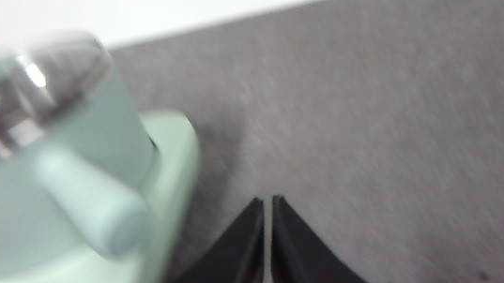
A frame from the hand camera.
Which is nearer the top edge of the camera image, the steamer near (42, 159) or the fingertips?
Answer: The steamer near (42, 159)
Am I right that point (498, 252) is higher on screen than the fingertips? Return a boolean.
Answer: False
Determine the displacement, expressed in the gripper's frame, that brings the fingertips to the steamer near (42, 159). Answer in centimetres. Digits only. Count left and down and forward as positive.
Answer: [12.9, 4.3, 11.4]
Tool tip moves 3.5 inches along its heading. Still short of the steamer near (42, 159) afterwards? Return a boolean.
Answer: True
